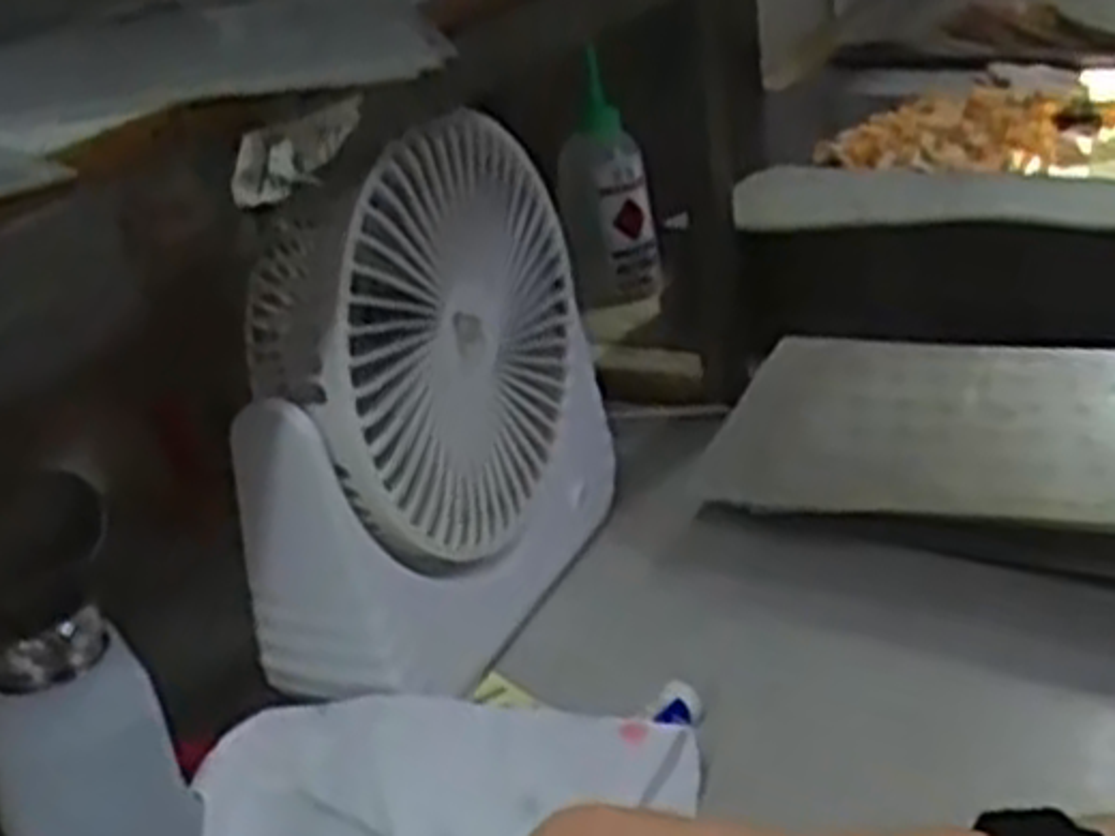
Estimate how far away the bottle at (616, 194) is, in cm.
92.2
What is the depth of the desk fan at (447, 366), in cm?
58.8
